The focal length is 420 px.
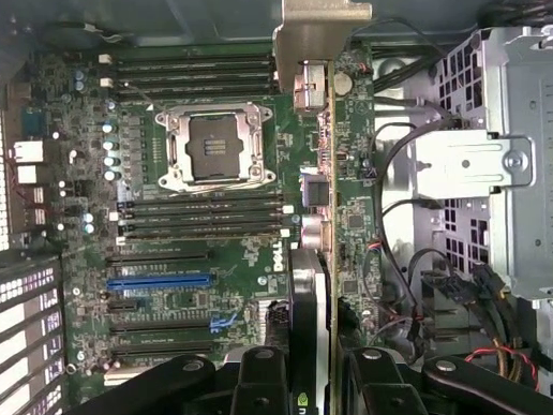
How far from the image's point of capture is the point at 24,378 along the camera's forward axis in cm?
32.5

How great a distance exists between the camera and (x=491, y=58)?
11.56 inches

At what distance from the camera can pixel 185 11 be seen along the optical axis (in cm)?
30.5

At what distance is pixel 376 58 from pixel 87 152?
0.901 feet

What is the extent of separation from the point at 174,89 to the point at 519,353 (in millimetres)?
341

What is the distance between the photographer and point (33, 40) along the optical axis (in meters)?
0.329

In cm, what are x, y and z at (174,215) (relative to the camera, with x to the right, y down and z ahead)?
(-9.0, 0.6, 37.7)

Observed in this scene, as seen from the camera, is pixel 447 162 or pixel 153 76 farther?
pixel 153 76

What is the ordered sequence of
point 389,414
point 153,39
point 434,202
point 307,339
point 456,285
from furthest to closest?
point 434,202, point 153,39, point 456,285, point 307,339, point 389,414

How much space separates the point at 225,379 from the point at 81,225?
319 millimetres

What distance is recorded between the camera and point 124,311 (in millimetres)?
380

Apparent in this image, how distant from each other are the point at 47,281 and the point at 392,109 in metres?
0.338

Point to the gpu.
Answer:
[314,202]

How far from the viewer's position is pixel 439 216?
39.1 centimetres

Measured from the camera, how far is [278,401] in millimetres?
84

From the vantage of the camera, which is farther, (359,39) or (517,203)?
(359,39)

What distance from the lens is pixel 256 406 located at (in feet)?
0.269

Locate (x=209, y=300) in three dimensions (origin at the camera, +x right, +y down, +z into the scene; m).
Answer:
(-0.060, 0.083, 0.382)
